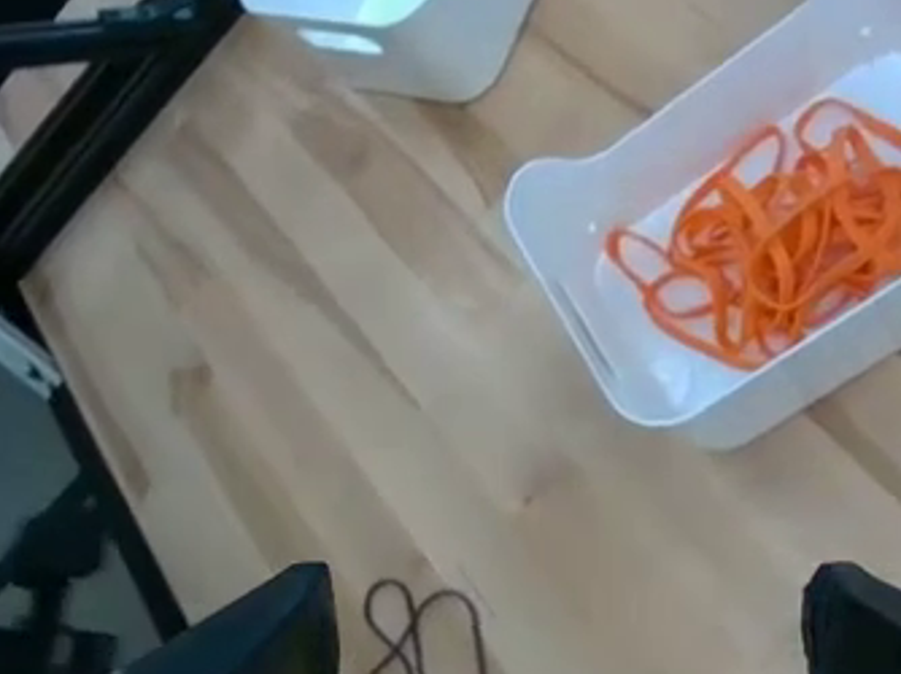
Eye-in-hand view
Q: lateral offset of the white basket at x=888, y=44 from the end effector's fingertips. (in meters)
The left/right displacement of the white basket at x=888, y=44 relative to the tool tip is 0.159 m to the right.
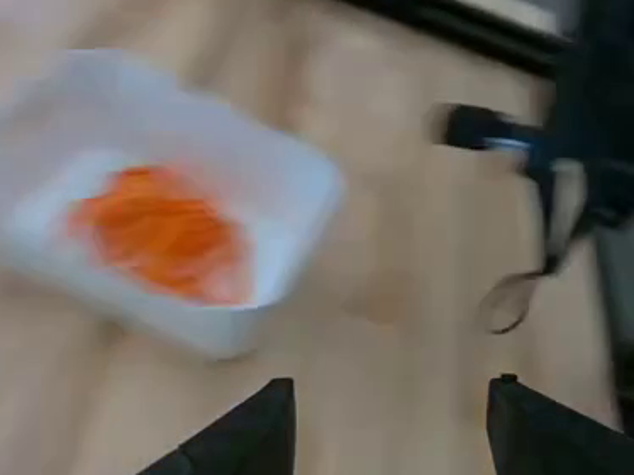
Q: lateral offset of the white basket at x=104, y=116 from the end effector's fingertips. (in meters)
The left/right displacement of the white basket at x=104, y=116 relative to the tool tip is 0.182 m to the left.
